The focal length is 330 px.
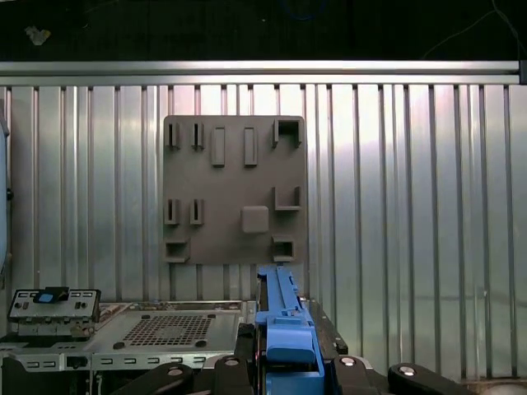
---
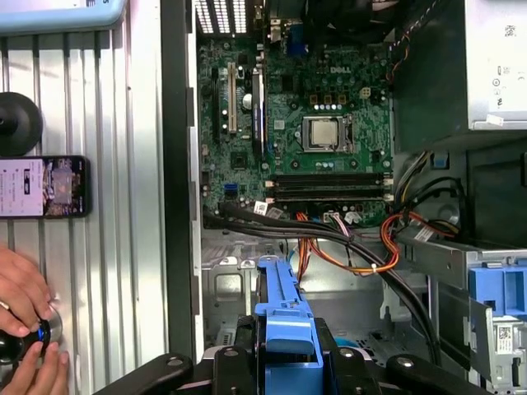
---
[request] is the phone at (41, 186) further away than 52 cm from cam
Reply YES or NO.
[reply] NO
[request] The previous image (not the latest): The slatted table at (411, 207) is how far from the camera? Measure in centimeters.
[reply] Around 49.5 cm
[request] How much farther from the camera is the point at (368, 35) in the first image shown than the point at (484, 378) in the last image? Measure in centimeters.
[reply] 105.8 cm
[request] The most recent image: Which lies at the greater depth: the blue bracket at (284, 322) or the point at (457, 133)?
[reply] The point at (457, 133)
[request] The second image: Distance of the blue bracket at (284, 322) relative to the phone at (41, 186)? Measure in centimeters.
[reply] Around 41.3 cm
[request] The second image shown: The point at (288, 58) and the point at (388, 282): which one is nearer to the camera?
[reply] The point at (388, 282)
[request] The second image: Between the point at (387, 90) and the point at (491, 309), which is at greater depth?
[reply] The point at (387, 90)
